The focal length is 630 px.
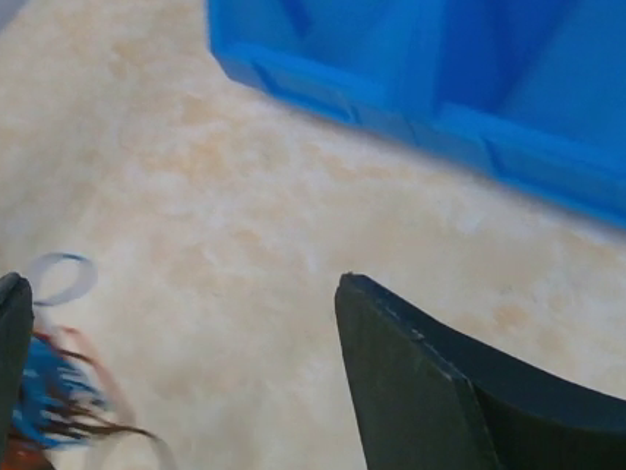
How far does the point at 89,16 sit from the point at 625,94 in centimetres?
45.6

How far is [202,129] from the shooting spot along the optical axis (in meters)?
0.45

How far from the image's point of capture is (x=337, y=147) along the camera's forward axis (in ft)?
1.32

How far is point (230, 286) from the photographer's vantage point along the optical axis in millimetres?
380

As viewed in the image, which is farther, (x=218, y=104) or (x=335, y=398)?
(x=218, y=104)

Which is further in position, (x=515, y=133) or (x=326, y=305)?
(x=326, y=305)

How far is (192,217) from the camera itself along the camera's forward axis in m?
0.41

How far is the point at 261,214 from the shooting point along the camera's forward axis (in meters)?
0.40

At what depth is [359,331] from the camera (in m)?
0.14

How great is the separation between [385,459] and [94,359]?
309mm

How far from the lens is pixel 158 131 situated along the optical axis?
466mm

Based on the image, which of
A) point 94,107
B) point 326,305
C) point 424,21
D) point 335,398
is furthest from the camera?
point 94,107

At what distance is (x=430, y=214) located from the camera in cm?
35.9

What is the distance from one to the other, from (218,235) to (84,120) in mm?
192

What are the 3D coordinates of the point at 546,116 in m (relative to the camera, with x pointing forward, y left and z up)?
(0.361, -0.123, 0.064)

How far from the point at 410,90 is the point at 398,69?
12 millimetres

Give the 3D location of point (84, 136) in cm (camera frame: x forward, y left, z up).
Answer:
(49.4, 18.8, 8.0)

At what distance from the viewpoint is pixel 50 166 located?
0.49 meters

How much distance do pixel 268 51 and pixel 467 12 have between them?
126 millimetres

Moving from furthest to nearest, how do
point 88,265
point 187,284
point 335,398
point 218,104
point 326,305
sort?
point 218,104
point 88,265
point 187,284
point 326,305
point 335,398

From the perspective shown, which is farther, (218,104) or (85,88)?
(85,88)

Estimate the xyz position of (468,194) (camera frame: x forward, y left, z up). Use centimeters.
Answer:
(35.8, -8.1, 2.3)
